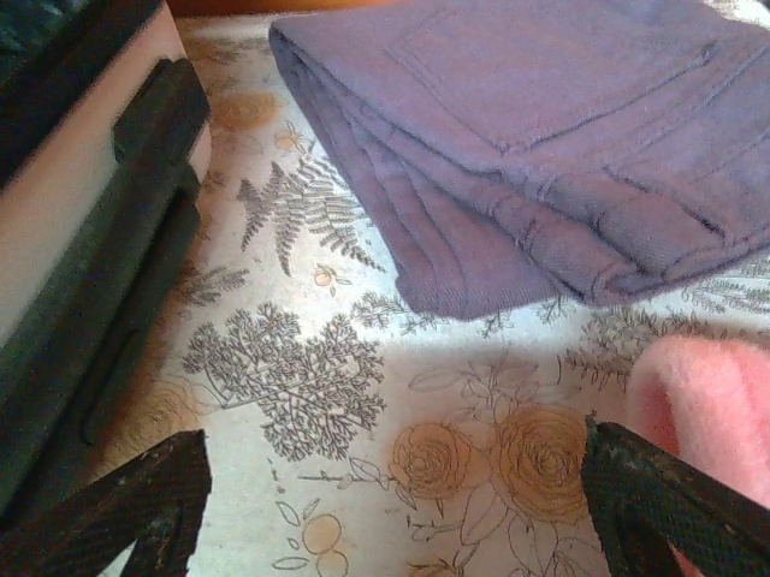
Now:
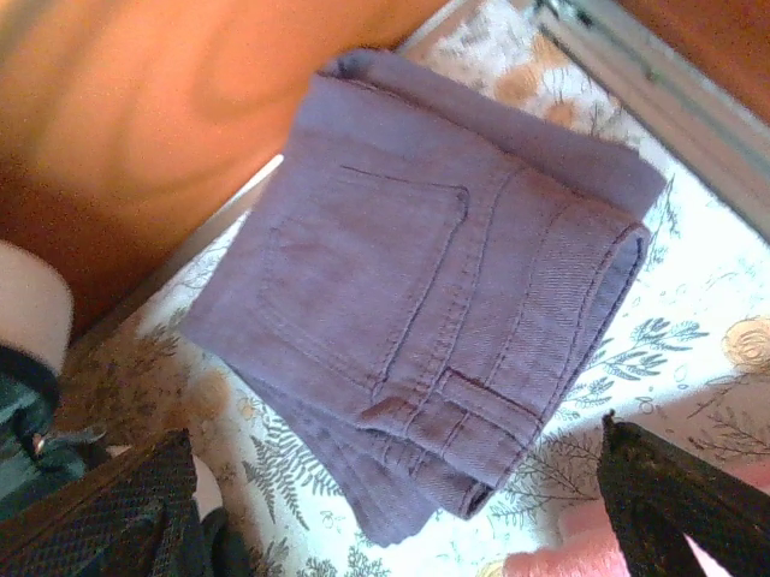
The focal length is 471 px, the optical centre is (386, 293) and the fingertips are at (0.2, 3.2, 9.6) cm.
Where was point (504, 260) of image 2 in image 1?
[744, 104]
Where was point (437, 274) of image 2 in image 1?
[643, 97]
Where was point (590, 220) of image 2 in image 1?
out of view
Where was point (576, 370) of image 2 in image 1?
out of view
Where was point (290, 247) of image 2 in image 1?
[462, 25]
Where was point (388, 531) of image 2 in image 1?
[448, 283]
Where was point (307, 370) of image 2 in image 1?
[428, 105]
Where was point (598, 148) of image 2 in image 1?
out of view
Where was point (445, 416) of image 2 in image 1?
[617, 186]
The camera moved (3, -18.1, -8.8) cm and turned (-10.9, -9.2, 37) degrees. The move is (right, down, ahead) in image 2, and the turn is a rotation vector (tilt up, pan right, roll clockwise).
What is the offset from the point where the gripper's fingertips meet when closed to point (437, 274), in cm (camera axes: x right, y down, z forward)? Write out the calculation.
In image 1: (643, 97)
Lens distortion: small
Without the rotation = (643, 97) rotated by (10.9, 9.2, -37) degrees = (541, -215)
Shift in y = -215 - 274 = -489 px
Pixels from centre = -215 - 293 = -508 px
Depth = (focal length × move down - pixels from centre × move ahead) / shift = (471 × (-18.1) - (-508) × (-8.8)) / (-489) = (-8525.1 - 4470.4) / (-489) = -12995.5 / (-489) = 26.6 cm
Right of the camera = (x - centre x) × depth / focal length = (437 - 386) × 26.6 / 471 = 2.9 cm
Down from the camera = (y - centre y) × depth / focal length = (274 - 293) × 26.6 / 471 = -1.1 cm
Offset = (right, down, depth) - fingertips = (2.9, -1.1, 26.6) - (0.2, 3.2, 9.6) = (2.7, -4.3, 17.0) cm
Between the fingers? no
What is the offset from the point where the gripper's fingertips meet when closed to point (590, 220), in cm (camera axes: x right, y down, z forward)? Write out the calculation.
In image 1: out of view, so can't triangulate
Estimated depth ≈ 20.1 cm
Right of the camera = (x - centre x) × depth / focal length = (590 - 386) × 20.1 / 471 = 8.7 cm
Down from the camera = (y - centre y) × depth / focal length = (220 - 293) × 20.1 / 471 = -3.1 cm
Offset = (right, down, depth) - fingertips = (8.7, -3.1, 20.1) - (0.2, 3.2, 9.6) = (8.5, -6.3, 10.5) cm
Between the fingers? no
